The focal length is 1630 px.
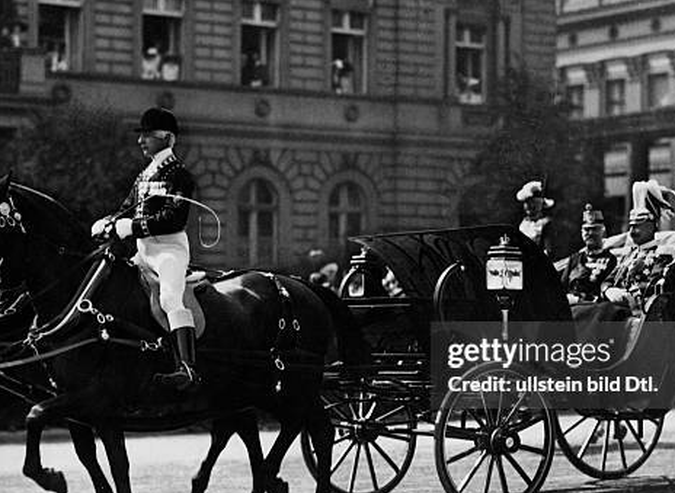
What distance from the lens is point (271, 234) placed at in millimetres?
29950

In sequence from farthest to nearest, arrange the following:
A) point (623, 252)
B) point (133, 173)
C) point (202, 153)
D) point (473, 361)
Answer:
point (202, 153) > point (133, 173) > point (623, 252) > point (473, 361)

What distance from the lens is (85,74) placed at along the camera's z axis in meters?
28.0

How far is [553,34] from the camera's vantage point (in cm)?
2980

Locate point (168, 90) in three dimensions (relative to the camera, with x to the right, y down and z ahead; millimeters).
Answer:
(-3025, -2779, 29120)

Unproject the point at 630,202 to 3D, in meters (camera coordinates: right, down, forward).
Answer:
(2.27, -0.34, 12.62)

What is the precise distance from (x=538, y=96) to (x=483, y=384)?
16.2 metres

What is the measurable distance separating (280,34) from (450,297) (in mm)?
21761

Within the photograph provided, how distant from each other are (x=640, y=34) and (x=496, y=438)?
51.8 ft

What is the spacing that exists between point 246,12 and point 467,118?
4674 millimetres

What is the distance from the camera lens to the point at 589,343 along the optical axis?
35.7ft

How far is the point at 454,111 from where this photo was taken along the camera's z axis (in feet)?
102

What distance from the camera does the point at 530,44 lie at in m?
31.1

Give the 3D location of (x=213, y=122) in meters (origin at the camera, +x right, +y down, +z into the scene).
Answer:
(-2.25, -2.24, 29.55)

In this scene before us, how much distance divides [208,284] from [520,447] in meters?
2.14

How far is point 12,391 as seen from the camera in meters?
9.51

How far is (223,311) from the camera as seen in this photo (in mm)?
9676

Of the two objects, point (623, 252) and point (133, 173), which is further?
point (133, 173)

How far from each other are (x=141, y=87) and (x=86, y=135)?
483 cm

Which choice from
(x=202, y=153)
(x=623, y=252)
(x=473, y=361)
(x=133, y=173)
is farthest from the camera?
(x=202, y=153)

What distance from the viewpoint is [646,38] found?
24747 millimetres

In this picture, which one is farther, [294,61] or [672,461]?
[294,61]

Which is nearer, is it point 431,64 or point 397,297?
point 397,297
